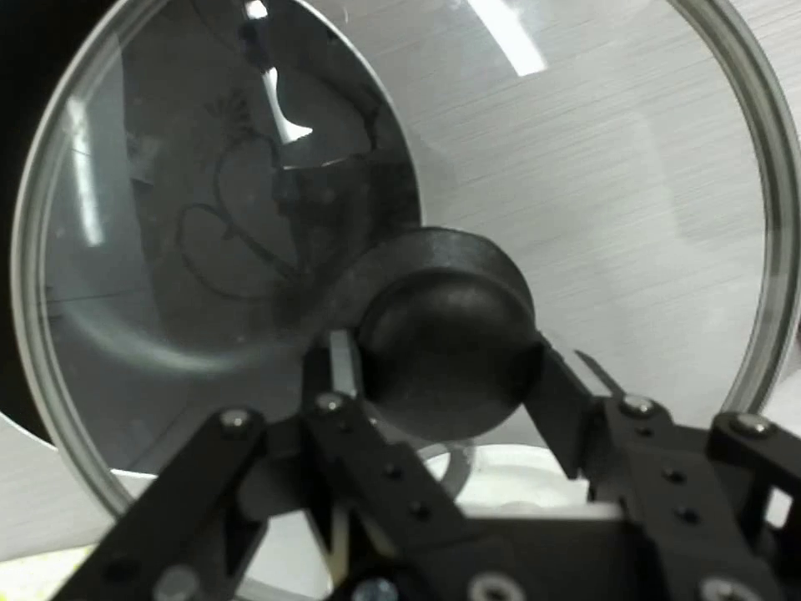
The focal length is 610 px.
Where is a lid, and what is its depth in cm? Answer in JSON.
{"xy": [436, 144], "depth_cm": 36.1}
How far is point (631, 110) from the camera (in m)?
0.352
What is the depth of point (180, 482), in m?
0.102
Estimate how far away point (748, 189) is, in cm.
36.3
